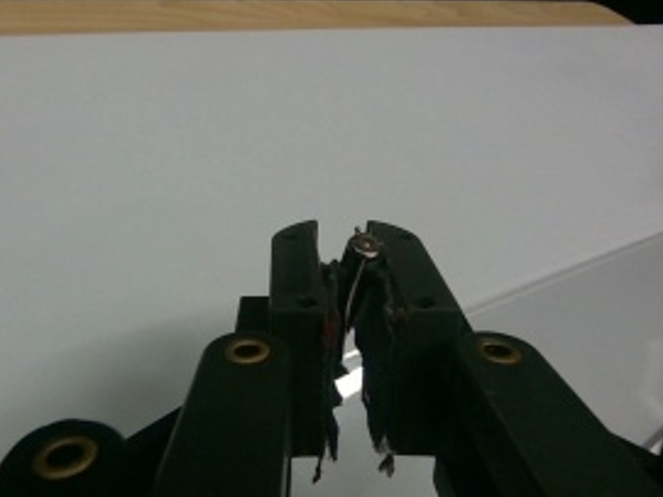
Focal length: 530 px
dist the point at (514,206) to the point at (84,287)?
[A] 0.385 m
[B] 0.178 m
[B]
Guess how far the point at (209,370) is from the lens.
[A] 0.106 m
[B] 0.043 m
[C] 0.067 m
[C]
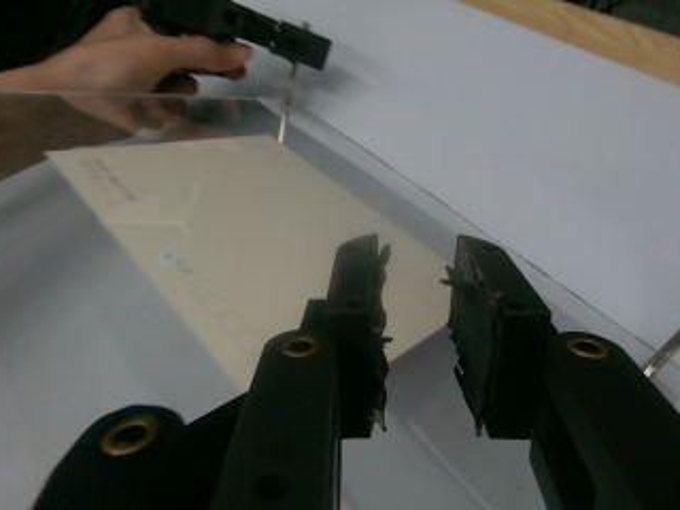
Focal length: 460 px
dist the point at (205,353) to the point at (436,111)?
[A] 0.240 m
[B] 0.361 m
[A]
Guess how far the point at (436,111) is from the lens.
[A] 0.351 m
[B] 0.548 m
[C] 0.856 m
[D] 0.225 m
[A]
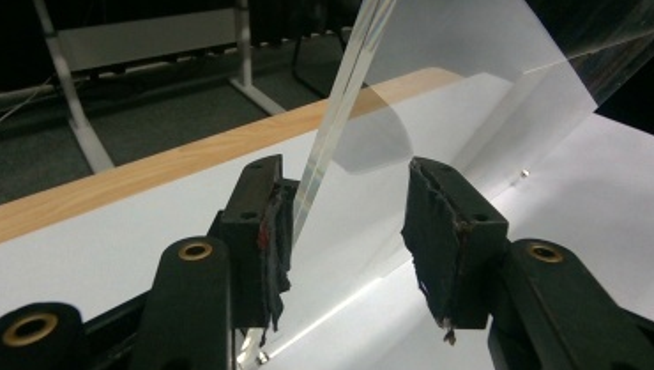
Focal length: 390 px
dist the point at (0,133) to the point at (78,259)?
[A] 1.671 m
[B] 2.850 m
[A]
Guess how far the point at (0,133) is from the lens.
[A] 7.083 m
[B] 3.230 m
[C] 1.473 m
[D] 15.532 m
[C]
